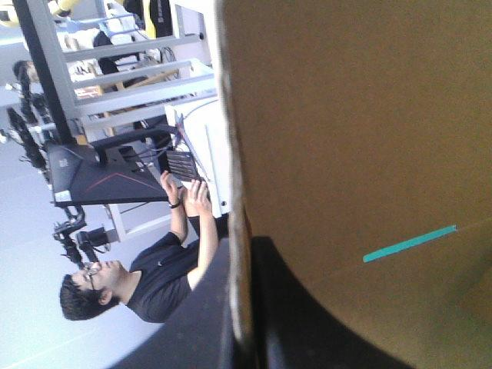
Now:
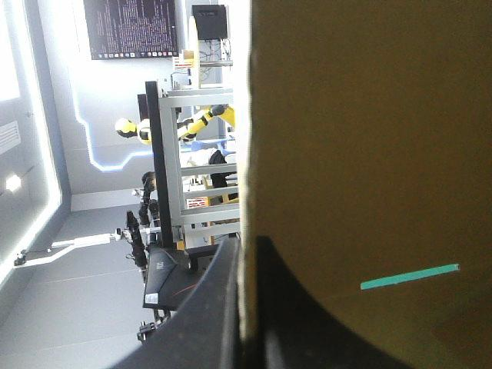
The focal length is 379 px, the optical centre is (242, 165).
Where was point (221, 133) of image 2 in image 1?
[101, 10]
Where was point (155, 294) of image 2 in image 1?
[66, 192]
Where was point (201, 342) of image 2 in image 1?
on the gripper
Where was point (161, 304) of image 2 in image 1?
[75, 200]
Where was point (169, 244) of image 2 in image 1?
[68, 140]
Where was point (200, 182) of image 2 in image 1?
[87, 70]
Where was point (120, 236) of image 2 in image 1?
[6, 138]
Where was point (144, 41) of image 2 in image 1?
out of view
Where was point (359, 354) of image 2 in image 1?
on the gripper
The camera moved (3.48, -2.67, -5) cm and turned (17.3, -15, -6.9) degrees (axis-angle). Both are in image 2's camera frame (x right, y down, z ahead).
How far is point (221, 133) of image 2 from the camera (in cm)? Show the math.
Same point in image 1: (101, 10)
Lens distortion: small
Corrected for the turn = (101, 10) rotated by (-17.3, 15, 6.9) degrees = (223, 129)
Parallax in y = 129 - 133 = -4 px, too small to triangulate
Estimated depth ~ 501.5 cm
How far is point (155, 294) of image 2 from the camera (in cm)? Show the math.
Same point in image 1: (66, 192)
Lens distortion: small
Corrected for the turn = (66, 192) rotated by (-17.3, 15, 6.9) degrees = (161, 290)
Parallax in x = 161 - 155 = 6 px, too small to triangulate
Estimated depth ~ 146.7 cm
